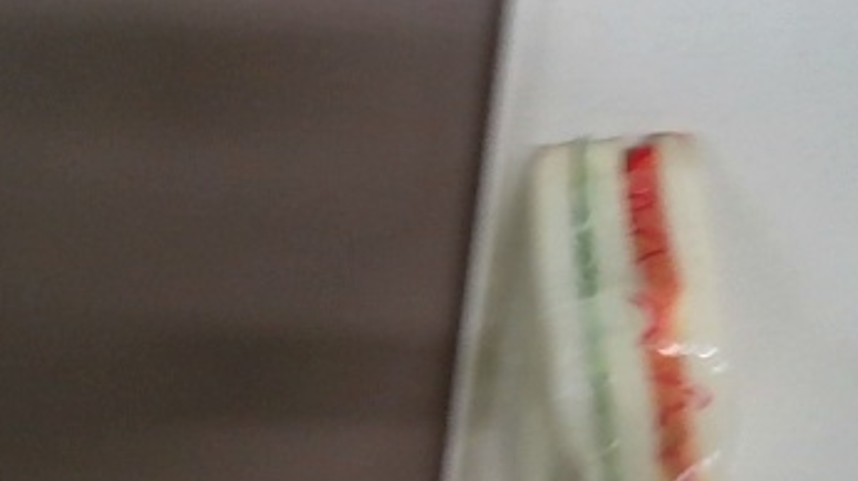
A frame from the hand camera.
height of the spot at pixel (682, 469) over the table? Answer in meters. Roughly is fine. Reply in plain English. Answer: Relative to the table, the height of the spot at pixel (682, 469) is 0.08 meters.
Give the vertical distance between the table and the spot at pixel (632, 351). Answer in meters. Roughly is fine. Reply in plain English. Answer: The spot at pixel (632, 351) is 0.05 meters above the table.
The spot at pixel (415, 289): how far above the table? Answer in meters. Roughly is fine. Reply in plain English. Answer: The spot at pixel (415, 289) is 0.00 meters above the table.
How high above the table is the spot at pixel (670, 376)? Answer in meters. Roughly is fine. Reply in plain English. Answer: The spot at pixel (670, 376) is 0.06 meters above the table.
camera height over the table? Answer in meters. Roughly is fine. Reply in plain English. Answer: The lens's height over the table is 0.30 meters.
